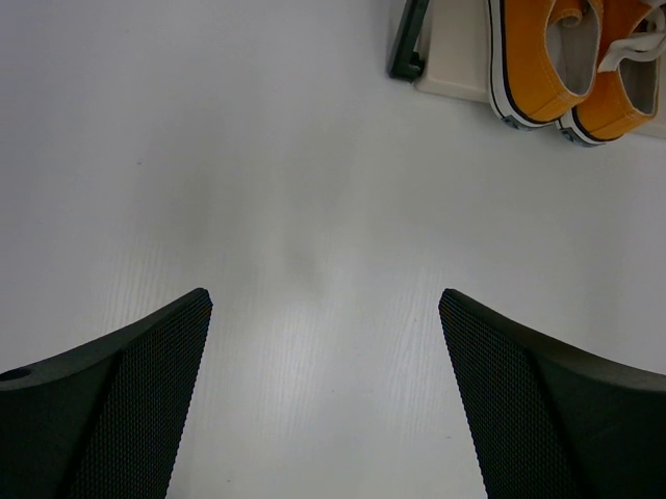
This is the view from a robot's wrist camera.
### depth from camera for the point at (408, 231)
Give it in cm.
37.7 cm

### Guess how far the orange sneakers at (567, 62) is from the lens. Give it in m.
0.327 m

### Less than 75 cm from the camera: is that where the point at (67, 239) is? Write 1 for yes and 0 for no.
1

